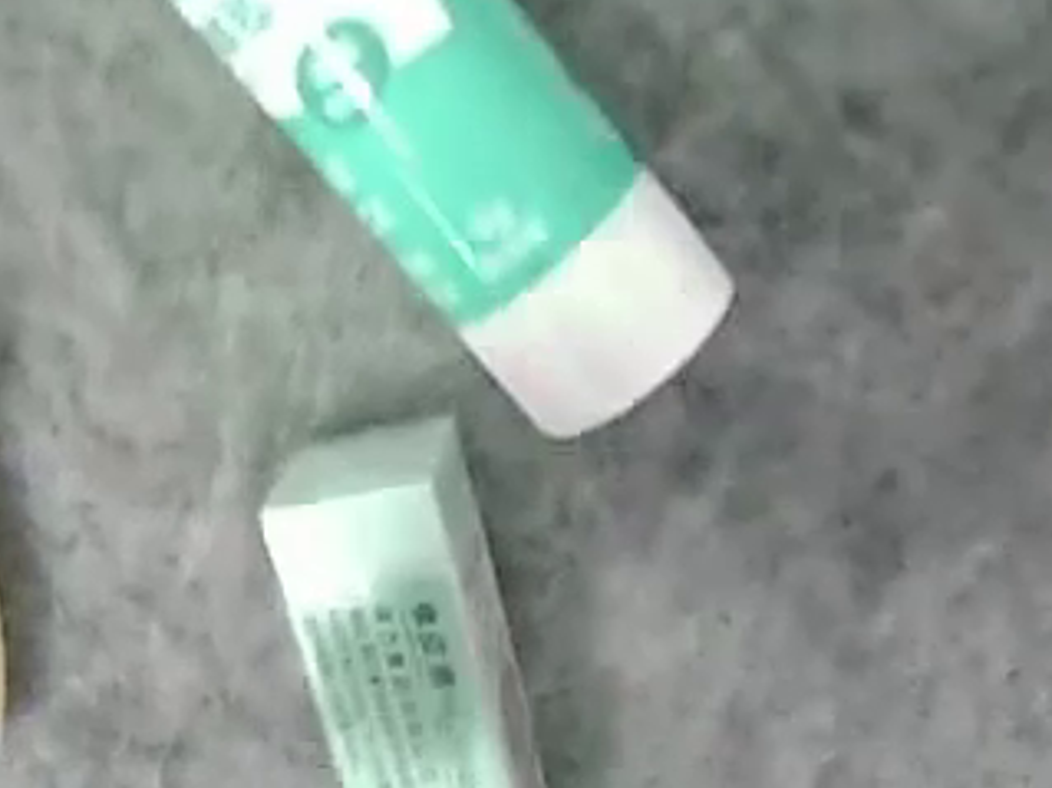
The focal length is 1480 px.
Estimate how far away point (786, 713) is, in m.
0.152
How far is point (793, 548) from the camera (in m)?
0.144
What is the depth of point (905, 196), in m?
0.130
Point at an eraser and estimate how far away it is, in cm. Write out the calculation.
Location: (420, 713)
Endpoints: (331, 761), (525, 708)
Apparent size = sqrt((525 - 331)**2 + (761 - 708)**2) = 201 px
Physical size ~ 2.0 cm
Depth = focal length * physical size / apparent size = 1480 * 2.0 / 201 = 14.7 cm
